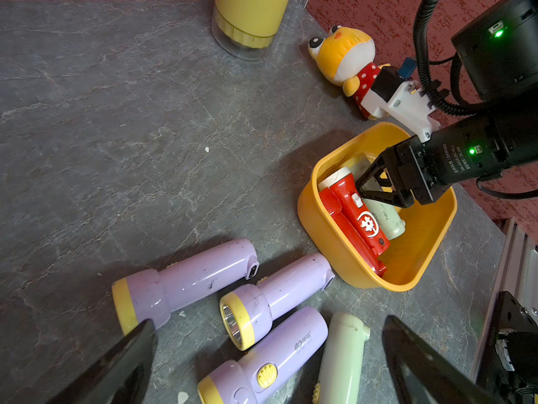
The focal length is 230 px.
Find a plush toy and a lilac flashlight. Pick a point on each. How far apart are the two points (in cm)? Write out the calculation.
Plush toy: pixel (343, 54), depth ≈ 40.9 cm
Lilac flashlight: pixel (252, 306), depth ≈ 19.4 cm
Gap in the image plane ≈ 36.1 cm
Depth gap = 40.9 − 19.4 = 21.5 cm
Distance = √(gap in the image plane² + depth gap²) = √(36.1² + 21.5²) = 42.0 cm
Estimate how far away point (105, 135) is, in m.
0.256
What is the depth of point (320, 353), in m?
0.240
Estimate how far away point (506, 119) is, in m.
0.193
